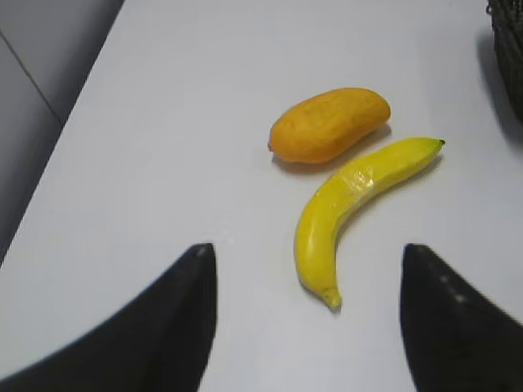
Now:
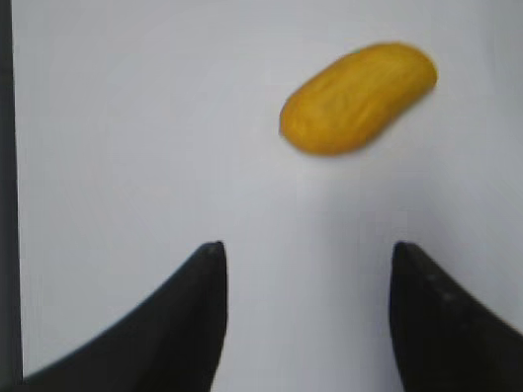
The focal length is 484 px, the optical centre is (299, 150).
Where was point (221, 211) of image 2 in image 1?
[197, 240]
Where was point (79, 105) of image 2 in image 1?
[77, 156]
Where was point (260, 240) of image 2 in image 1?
[232, 264]
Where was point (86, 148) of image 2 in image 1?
[77, 191]
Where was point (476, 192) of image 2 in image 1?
[428, 214]
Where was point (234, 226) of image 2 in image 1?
hidden
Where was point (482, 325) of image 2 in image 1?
on the gripper
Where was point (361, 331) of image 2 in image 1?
[330, 348]
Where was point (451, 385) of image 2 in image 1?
on the gripper
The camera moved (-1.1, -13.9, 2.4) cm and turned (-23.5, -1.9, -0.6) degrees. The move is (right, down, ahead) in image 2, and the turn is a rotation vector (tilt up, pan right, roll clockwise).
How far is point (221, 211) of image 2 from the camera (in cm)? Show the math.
Match in image 1: (197, 240)
Lens distortion: small
With the camera's turn undone = (197, 240) rotated by (23.5, 1.9, 0.6) degrees = (213, 38)
Parallax in y = 38 - 211 = -173 px
Pixels from centre = 38 - 150 = -112 px
Depth = (focal length * move down - pixels from centre * move ahead) / parallax = (484 * (-13.9) - (-112) * 2.4) / (-173) = (-6727.6 - (-268.8)) / (-173) = -6458.8 / (-173) = 37.3 cm
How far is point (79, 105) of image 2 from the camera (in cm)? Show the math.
Match in image 1: (77, 156)
Lens distortion: small
With the camera's turn undone = (77, 156) rotated by (23.5, 1.9, 0.6) degrees = (80, -54)
Parallax in y = -54 - 105 = -159 px
Pixels from centre = -54 - 150 = -204 px
Depth = (focal length * move down - pixels from centre * move ahead) / parallax = (484 * (-13.9) - (-204) * 2.4) / (-159) = (-6727.6 - (-489.6)) / (-159) = -6238 / (-159) = 39.2 cm
